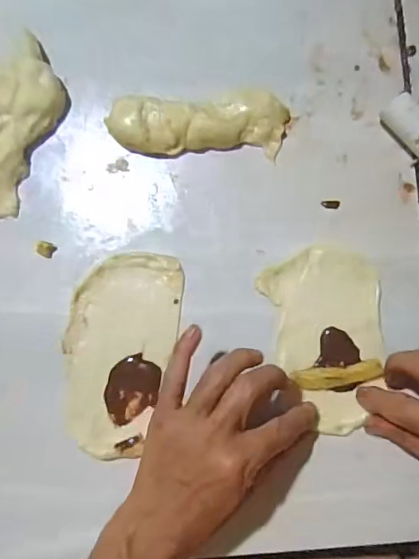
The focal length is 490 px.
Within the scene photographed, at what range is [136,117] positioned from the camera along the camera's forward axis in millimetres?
396

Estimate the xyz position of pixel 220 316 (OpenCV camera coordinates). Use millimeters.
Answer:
(9, 29, 383)

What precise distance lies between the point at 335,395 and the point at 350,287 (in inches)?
3.32

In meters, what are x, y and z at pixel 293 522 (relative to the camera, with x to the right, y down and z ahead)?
(0.073, 0.212, 0.415)

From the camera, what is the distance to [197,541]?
1.042 feet

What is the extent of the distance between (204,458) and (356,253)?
0.632 ft

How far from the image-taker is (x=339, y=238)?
0.383 meters

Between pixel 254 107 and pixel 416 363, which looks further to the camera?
pixel 254 107

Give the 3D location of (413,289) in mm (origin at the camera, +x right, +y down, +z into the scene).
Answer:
(158, 7, 369)

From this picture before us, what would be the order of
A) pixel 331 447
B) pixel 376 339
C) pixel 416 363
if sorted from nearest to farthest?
pixel 416 363 → pixel 376 339 → pixel 331 447

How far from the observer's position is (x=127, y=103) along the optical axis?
0.397 metres

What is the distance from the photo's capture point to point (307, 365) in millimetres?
372

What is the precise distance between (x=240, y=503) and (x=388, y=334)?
16.5 cm

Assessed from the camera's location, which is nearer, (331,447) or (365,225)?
(365,225)

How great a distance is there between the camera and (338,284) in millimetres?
377

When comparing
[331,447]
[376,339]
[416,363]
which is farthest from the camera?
[331,447]

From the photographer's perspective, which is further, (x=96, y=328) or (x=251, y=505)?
(x=96, y=328)

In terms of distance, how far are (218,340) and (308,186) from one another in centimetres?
14.2

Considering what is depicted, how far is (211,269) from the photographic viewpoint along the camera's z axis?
1.280 feet

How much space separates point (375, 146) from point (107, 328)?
0.846ft

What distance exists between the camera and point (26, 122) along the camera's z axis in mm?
409

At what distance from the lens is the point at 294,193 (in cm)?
39.3

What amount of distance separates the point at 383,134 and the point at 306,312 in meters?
0.156
